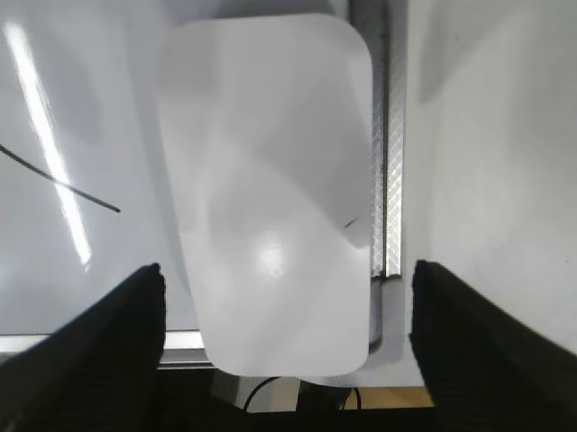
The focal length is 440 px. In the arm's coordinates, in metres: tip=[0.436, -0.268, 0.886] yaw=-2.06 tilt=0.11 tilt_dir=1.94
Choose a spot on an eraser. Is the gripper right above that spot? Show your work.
Eraser: pixel (270, 189)
Going straight down, the gripper lands at: (289, 248)
Gap right in the image ≈ -0.007 m
Gap up in the image ≈ 0.019 m
Image right, in the arm's axes = (cos(yaw), sin(yaw)) = (cos(-2.06), sin(-2.06)) = (-0.470, -0.883)
Image up, in the arm's axes = (-sin(yaw), cos(yaw)) = (0.883, -0.470)
Move = gap right × image right + gap up × image up = -0.007 × (-0.470, -0.883) + 0.019 × (0.883, -0.470) = (0.020, -0.003) m
Goal = tip + move = (0.436, -0.268) + (0.020, -0.003) = (0.456, -0.271) m
Distance to move = √(0.020² + (-0.003)²) = 0.02022 m
Lined up (within 0.02 m)? 0.02022 ≥ 0.02, so no
